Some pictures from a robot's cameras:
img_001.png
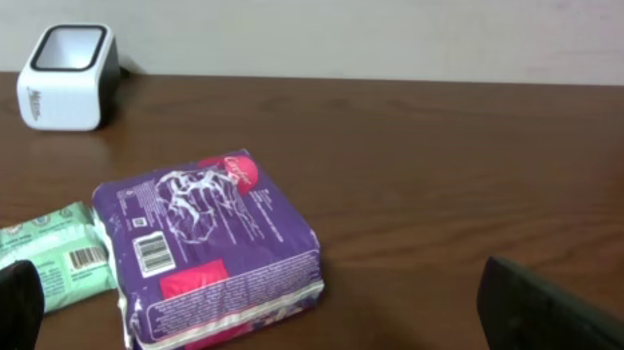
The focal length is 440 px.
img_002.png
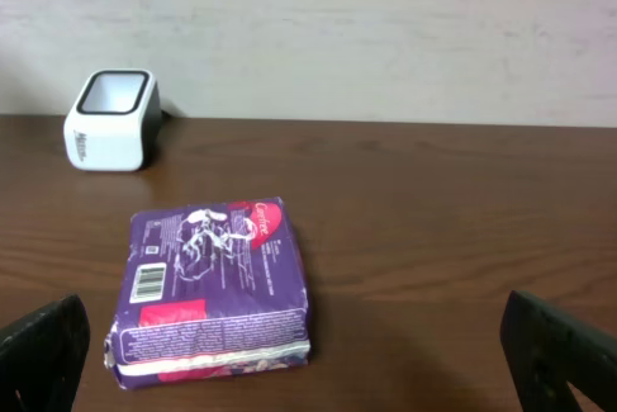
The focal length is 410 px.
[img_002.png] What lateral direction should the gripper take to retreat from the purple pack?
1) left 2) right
2
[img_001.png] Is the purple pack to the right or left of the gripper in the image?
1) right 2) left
2
